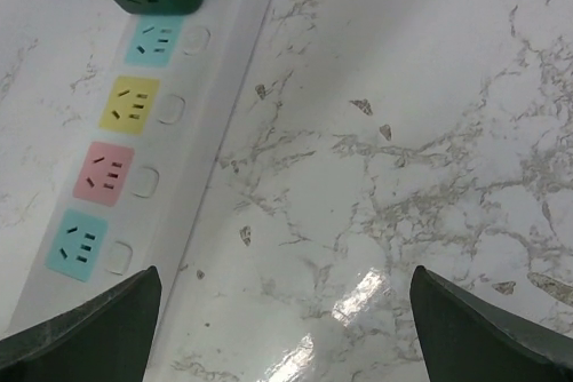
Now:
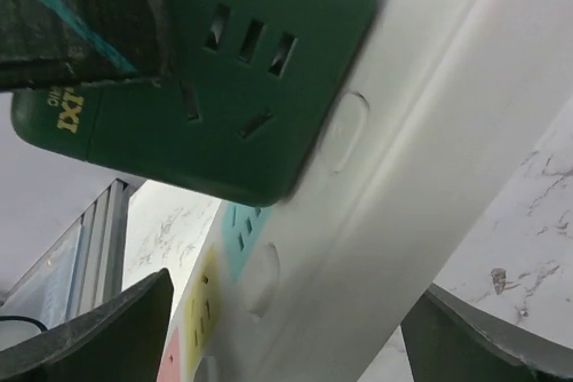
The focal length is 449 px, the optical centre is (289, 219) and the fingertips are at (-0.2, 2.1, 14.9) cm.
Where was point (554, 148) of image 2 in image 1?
[275, 2]
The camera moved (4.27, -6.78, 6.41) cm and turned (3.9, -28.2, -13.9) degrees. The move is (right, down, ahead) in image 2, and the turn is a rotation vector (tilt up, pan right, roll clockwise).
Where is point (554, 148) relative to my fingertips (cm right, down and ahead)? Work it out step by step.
Match in image 1: (275, 2)
Lens distortion: small
Without the rotation = (275, 2) rotated by (-3.9, 28.2, 13.9) degrees = (565, 43)
Disparity in y = 43 - 148 = -105 px
Pixels from centre = 43 - 219 = -176 px
Depth = (focal length * move down - pixels from centre * move ahead) / disparity = (449 * (-6.78) - (-176) * 6.41) / (-105) = (-3044.22 - (-1128.16)) / (-105) = -1916.06 / (-105) = 18.2 cm
Right of the camera = (x - centre x) * depth / focal length = (554 - 289) * 18.2 / 449 = 10.7 cm
Down from the camera = (y - centre y) * depth / focal length = (148 - 219) * 18.2 / 449 = -2.9 cm
Offset = (right, down, depth) - fingertips = (10.7, -2.9, 18.2) - (-0.2, 2.1, 14.9) = (10.9, -5.0, 3.3) cm
Would closing now pinch that exact spot? no
